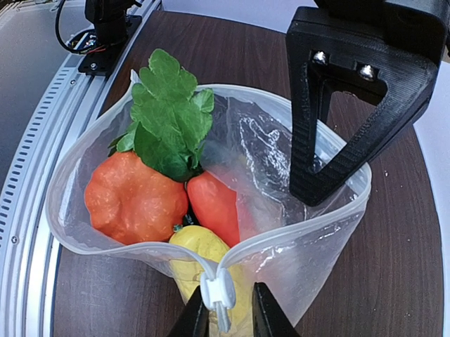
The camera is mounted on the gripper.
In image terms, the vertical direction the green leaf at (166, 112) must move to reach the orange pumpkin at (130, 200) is down.
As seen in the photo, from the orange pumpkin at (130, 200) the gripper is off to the right.
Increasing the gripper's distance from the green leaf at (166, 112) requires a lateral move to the right.
